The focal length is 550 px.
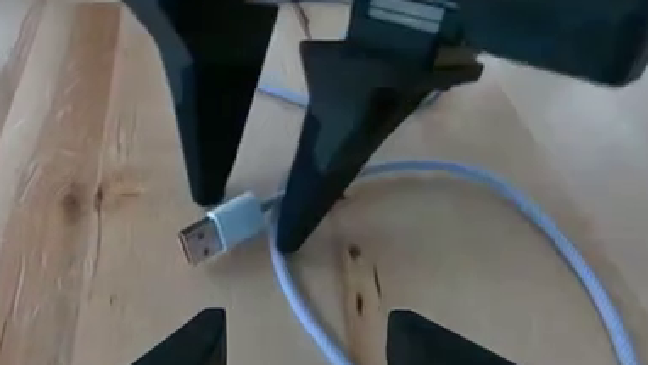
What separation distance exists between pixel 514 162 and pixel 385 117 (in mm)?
91

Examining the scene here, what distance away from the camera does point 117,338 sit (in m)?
0.157

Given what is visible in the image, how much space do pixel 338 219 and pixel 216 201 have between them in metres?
0.045

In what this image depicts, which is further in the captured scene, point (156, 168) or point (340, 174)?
point (156, 168)

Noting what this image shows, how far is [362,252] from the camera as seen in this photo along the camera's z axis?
0.619ft

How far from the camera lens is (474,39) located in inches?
4.39

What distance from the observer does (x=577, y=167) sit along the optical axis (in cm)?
22.8

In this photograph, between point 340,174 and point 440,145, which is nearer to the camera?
point 340,174

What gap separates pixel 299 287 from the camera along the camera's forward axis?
0.176 m

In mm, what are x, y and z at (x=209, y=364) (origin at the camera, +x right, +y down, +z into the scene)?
(-17, 27, 77)

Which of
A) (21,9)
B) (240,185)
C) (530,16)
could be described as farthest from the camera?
(21,9)

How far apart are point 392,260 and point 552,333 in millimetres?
52

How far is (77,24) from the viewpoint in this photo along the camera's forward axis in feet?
0.949

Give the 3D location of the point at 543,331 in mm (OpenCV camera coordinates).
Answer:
(66, 46, 171)

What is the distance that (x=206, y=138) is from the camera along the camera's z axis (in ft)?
0.605

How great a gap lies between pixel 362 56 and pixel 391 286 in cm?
7.7

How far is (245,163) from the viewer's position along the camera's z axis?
0.715ft

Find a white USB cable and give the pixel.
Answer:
[582,270]
